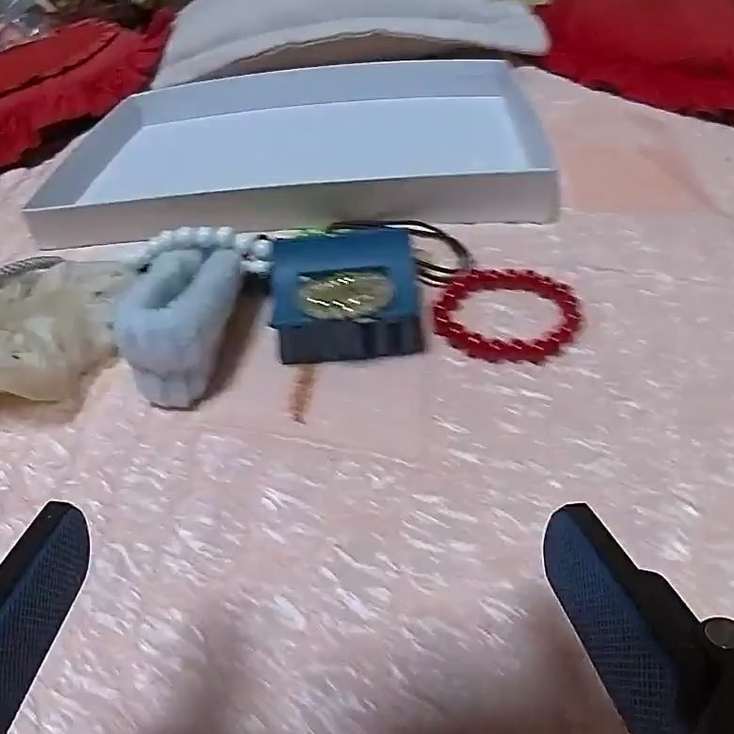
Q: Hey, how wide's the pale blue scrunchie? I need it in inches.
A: 1.7 inches.
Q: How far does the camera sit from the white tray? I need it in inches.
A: 15.6 inches.
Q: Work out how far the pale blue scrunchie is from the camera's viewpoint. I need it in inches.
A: 8.8 inches.
